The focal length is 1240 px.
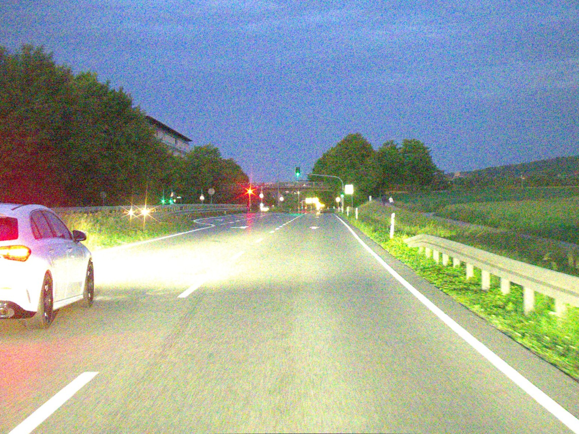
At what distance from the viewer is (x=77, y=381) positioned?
1018 cm

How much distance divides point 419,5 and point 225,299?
5643mm

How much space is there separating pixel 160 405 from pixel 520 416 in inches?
103

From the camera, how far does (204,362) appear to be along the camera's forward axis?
11.4 metres

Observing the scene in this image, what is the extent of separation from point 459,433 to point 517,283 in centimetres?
1025

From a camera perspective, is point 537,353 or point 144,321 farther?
point 144,321

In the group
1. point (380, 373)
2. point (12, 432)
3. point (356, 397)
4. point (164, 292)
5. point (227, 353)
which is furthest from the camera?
point (164, 292)

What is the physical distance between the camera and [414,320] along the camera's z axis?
15368mm

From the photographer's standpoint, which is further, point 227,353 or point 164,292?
point 164,292

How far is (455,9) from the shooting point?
1455 cm

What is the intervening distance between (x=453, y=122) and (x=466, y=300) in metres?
4.42

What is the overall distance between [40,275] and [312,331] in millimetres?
3120

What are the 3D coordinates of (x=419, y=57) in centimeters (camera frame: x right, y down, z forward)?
(157, -190, 1488)

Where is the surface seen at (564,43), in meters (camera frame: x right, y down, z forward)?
(3.19, -2.00, 14.34)

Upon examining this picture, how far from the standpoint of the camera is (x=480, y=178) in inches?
583

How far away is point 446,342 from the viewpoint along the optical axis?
512 inches

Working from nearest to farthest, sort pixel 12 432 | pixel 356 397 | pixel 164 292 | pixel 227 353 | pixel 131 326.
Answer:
1. pixel 12 432
2. pixel 356 397
3. pixel 227 353
4. pixel 131 326
5. pixel 164 292

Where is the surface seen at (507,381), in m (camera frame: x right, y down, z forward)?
(1.81, 1.36, 10.28)

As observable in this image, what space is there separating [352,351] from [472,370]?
1.63 meters

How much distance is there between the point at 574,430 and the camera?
26.4 feet

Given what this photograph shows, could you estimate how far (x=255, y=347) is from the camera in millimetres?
12523

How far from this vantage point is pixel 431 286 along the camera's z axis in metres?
21.2

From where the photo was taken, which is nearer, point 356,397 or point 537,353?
point 356,397
